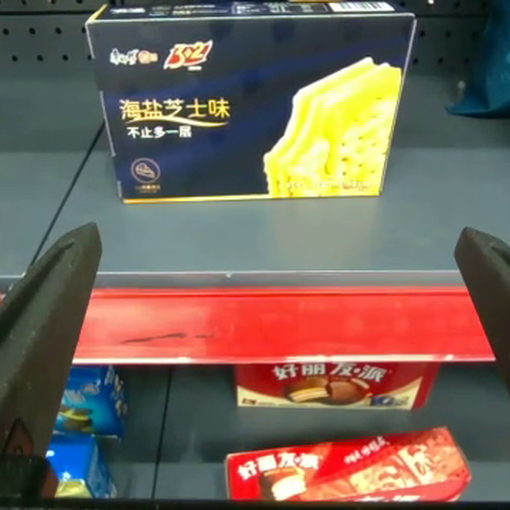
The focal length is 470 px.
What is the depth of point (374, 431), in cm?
58.5
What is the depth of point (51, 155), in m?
0.345
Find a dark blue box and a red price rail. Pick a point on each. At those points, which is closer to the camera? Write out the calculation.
Dark blue box: at (251, 106), depth ≈ 27.6 cm
Red price rail: at (251, 326), depth ≈ 24.8 cm
Compare the depths: 24.8 < 27.6
Closer: red price rail
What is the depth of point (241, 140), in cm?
28.5
